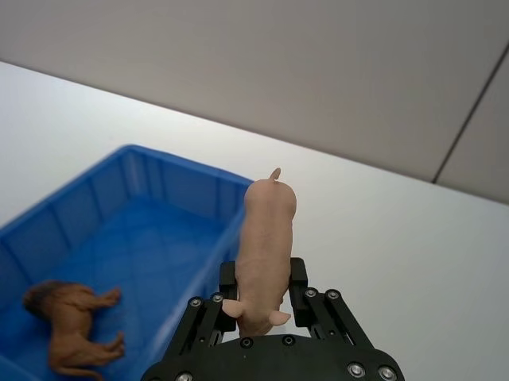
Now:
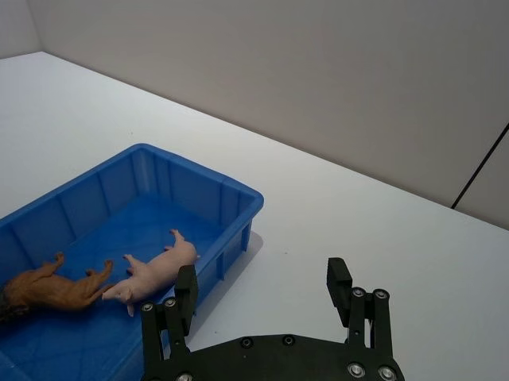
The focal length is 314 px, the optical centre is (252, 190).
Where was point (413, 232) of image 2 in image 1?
[403, 210]
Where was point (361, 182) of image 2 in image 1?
[348, 168]
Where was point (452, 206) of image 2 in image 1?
[434, 181]
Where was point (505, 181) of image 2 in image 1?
[481, 154]
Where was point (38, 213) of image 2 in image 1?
[31, 223]
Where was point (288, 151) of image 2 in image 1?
[273, 143]
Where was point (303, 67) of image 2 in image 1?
[282, 59]
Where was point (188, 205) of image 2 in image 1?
[183, 204]
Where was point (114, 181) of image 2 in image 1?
[105, 185]
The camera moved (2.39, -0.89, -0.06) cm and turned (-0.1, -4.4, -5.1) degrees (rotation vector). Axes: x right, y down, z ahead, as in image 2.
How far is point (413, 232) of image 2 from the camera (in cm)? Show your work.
Match in image 1: (403, 210)
Lens distortion: small
Without the rotation = (403, 210) rotated by (0.1, 4.4, 5.1) degrees = (431, 225)
Disparity in x = 431 - 413 = 18 px
Pixels from centre = 431 - 252 = 179 px
Depth = (focal length * move right - pixels from centre * move ahead) / disparity = (314 * 2.39 - 179 * (-0.06)) / 18 = (750.46 - (-10.74)) / 18 = 761.2 / 18 = 42.3 cm
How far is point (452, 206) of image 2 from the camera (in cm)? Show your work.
Match in image 1: (434, 181)
Lens distortion: small
Without the rotation = (434, 181) rotated by (0.1, 4.4, 5.1) degrees = (468, 198)
Disparity in x = 468 - 452 = 16 px
Pixels from centre = 468 - 252 = 216 px
Depth = (focal length * move right - pixels from centre * move ahead) / disparity = (314 * 2.39 - 216 * (-0.06)) / 16 = (750.46 - (-12.96)) / 16 = 763.42 / 16 = 47.7 cm
